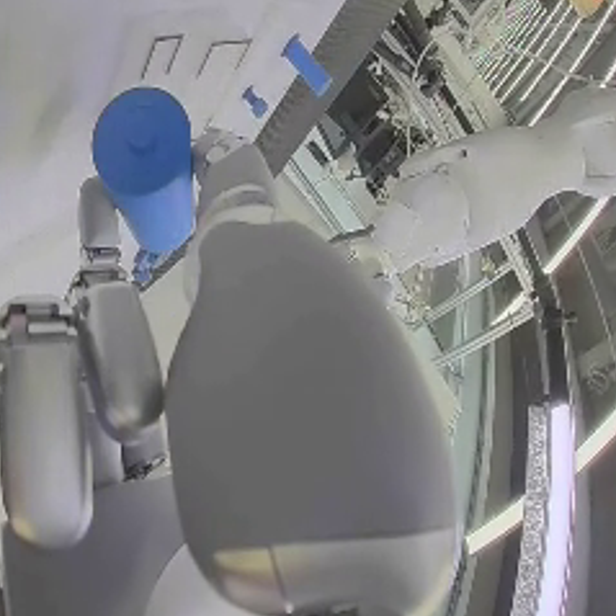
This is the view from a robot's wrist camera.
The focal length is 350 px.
What distance is the spot at 462,228 from the camera at? Give it in cm. A rough figure will do.
Answer: 40 cm
Taking depth into account, what's the distance between the spot at 91,39 and the spot at 176,76? Give it in cm. A rough figure will do.
Answer: 5 cm
What's the depth to the spot at 387,259? Give it in cm. A rough figure will do.
Answer: 43 cm
What's the z-distance of the spot at 454,192 from the camera? Give it in cm. A rough figure will do.
Answer: 40 cm
How far does the spot at 68,261 sit from the spot at 454,192? Give it in cm. A rough figure will do.
Answer: 40 cm
How distant is the spot at 462,228 from the spot at 364,94? Give it in cm. A rough figure will do.
Answer: 166 cm
Which is farther from the spot the photo was taken from, the spot at 176,76 or the spot at 91,39?
Answer: the spot at 176,76
Which of these two is further from the camera: the spot at 68,261, the spot at 364,94?
Answer: the spot at 364,94
